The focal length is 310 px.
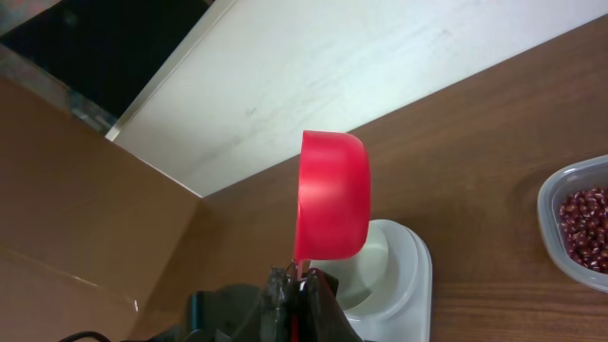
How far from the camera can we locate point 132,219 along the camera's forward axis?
994 mm

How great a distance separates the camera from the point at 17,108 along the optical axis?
2.931ft

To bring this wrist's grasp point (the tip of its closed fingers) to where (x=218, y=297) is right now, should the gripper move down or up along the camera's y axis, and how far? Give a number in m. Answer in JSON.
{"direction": "down", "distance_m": 0.058}

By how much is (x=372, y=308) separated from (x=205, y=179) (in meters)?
0.843

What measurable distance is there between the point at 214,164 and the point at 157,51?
0.394 meters

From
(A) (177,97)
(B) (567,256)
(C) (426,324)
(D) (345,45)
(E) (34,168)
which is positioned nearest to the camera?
(B) (567,256)

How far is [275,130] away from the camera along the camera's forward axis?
2.619 feet

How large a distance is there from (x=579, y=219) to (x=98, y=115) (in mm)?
1248

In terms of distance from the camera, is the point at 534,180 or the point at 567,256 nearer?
the point at 567,256

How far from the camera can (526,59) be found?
19.32 inches

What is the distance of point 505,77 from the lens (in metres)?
0.500

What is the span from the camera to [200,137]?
89.8 cm

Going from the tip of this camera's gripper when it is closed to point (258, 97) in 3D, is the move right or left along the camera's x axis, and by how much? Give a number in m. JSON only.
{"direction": "left", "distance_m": 0.100}

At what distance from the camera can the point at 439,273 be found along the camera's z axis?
14.89 inches

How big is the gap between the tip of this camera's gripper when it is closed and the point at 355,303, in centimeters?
32.3

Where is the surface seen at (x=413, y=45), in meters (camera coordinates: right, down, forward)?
(0.199, -0.223, 0.544)

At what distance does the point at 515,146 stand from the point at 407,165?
0.162 metres

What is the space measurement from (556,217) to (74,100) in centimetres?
126.7

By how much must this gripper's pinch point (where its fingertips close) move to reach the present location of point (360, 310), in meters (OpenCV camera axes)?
(0.066, 0.120, 0.246)

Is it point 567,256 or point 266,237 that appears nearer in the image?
point 567,256

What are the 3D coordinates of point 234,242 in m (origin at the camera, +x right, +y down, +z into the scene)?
(-0.171, 0.183, 0.783)

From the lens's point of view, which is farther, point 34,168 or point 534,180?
point 34,168

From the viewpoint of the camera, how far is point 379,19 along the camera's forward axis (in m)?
0.526

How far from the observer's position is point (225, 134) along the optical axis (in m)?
0.862

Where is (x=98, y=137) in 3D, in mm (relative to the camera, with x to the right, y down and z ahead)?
(-674, -111, 1015)

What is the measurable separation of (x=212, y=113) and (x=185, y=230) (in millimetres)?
485

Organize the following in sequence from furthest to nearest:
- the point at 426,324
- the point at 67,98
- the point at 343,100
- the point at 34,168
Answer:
the point at 67,98 → the point at 34,168 → the point at 343,100 → the point at 426,324
